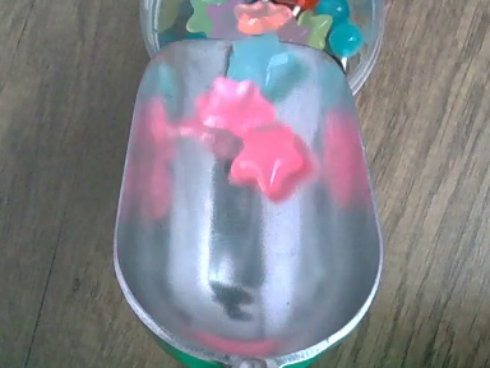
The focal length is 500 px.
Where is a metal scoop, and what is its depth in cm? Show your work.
Pixel: (249, 281)
Endpoints: (121, 286), (377, 286)
Size in the image = 377 − 121 = 256 px
Real size ≈ 5.2 cm
Depth = focal length × real size ÷ size in the image = 500 × 5.2 ÷ 256 = 10.2 cm
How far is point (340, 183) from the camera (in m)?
0.119
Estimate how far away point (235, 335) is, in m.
0.096
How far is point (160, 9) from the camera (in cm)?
17.8
